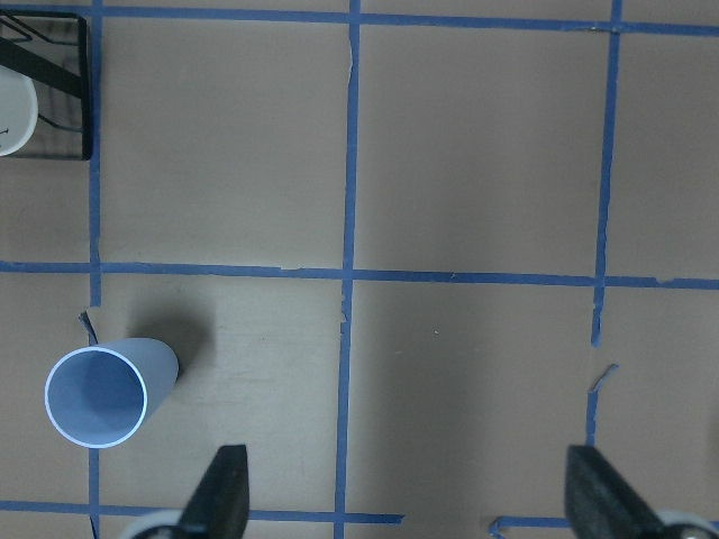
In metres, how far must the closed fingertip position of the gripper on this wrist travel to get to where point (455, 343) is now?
0.346

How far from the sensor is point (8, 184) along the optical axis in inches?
19.21

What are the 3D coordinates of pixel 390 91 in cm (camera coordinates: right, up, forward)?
(2.6, 16.8, 48.5)

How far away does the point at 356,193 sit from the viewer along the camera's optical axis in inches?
19.29

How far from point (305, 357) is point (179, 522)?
38.8 centimetres

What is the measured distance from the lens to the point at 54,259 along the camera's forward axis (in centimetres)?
49.3

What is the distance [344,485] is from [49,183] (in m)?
0.401

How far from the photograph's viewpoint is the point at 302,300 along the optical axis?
0.495 metres

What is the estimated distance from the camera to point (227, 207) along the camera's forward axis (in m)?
0.491

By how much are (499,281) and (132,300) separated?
0.350m

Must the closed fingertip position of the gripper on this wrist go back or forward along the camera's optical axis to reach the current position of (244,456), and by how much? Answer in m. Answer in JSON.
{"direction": "back", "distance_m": 0.018}

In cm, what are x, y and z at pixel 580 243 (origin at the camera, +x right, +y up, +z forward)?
(20.6, 2.7, 49.2)

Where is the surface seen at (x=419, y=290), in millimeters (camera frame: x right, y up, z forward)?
(54, -18, 495)

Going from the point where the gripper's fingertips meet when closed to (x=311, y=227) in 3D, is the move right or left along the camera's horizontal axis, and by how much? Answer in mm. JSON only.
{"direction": "left", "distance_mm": 60}

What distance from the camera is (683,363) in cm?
49.8

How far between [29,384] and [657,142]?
0.641m

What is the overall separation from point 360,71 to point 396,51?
38mm

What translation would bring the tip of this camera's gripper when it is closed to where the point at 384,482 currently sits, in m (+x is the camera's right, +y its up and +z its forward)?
(0.009, -0.147, 0.345)

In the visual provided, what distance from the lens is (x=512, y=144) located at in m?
0.487

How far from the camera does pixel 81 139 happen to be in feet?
1.576

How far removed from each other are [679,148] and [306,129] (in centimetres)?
35.0

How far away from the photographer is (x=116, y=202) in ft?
1.607
